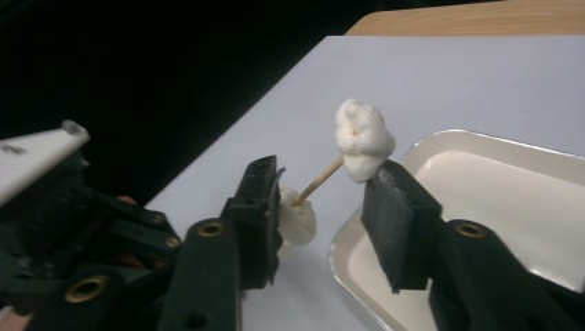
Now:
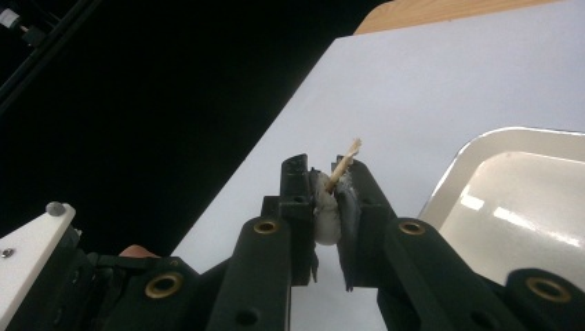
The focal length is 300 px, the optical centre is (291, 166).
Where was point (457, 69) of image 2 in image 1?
[426, 79]
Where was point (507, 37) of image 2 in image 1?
[470, 59]
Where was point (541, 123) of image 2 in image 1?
[482, 131]
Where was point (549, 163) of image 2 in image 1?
[481, 162]
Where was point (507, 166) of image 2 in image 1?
[449, 162]
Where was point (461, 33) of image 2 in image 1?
[435, 49]
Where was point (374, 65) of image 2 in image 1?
[357, 65]
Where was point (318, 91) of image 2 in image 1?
[302, 81]
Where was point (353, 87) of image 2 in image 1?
[336, 82]
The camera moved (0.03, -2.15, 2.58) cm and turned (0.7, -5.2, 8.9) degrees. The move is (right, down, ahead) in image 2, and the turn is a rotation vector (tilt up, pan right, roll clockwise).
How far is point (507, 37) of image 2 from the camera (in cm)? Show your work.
In image 1: (470, 59)
Lens distortion: small
Corrected for the turn = (470, 59) rotated by (-0.7, 5.2, -8.9) degrees = (488, 27)
Parallax in x = 488 - 507 = -19 px
Pixels from centre = 488 - 291 = 197 px
Depth = (focal length * move right - pixels from centre * move ahead) / parallax = (300 * 0.03 - 197 * 2.58) / (-19) = (9 - 508.26) / (-19) = -499.26 / (-19) = 26.3 cm
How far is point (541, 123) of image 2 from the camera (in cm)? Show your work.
In image 1: (482, 131)
Lens distortion: small
Corrected for the turn = (482, 131) rotated by (-0.7, 5.2, -8.9) degrees = (514, 99)
Parallax in x = 514 - 541 = -27 px
Pixels from centre = 514 - 291 = 223 px
Depth = (focal length * move right - pixels from centre * move ahead) / parallax = (300 * 0.03 - 223 * 2.58) / (-27) = (9 - 575.34) / (-27) = -566.34 / (-27) = 21.0 cm
